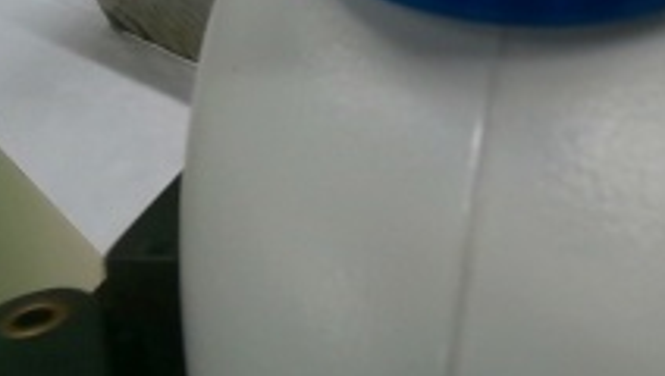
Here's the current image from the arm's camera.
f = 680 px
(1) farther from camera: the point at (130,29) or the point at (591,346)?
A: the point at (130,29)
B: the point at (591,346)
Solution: A
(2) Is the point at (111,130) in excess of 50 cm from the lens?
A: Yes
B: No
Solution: B
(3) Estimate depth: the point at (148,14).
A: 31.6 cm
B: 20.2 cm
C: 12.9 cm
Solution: A
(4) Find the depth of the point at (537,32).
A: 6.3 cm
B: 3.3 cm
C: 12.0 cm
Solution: A
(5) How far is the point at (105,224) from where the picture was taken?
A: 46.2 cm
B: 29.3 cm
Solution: B
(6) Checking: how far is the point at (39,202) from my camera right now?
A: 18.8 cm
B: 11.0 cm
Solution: A
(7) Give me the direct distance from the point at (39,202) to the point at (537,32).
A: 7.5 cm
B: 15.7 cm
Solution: B
